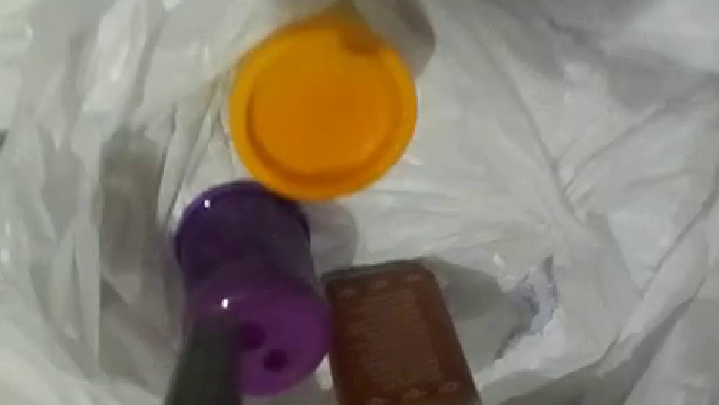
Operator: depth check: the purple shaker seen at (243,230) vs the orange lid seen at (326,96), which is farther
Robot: the purple shaker
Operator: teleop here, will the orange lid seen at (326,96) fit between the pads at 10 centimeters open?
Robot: Yes.
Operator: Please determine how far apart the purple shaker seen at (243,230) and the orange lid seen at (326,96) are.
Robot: About 7.2 centimeters.
